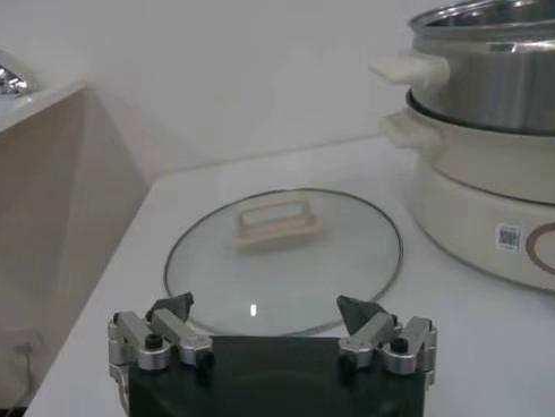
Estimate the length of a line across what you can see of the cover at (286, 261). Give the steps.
Actual size ≈ 27.3 cm
Edges: (167, 261), (401, 261)
Size in the image = 401 - 167 = 234 px
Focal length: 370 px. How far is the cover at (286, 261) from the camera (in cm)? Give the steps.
Depth = focal length · actual size / size in the image = 370 · 27.3 / 234 = 43.2 cm
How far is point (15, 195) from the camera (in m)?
0.779
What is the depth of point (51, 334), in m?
0.991
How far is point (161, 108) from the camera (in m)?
0.683
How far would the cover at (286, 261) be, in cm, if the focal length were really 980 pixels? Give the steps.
Depth = focal length · actual size / size in the image = 980 · 27.3 / 234 = 114.3 cm
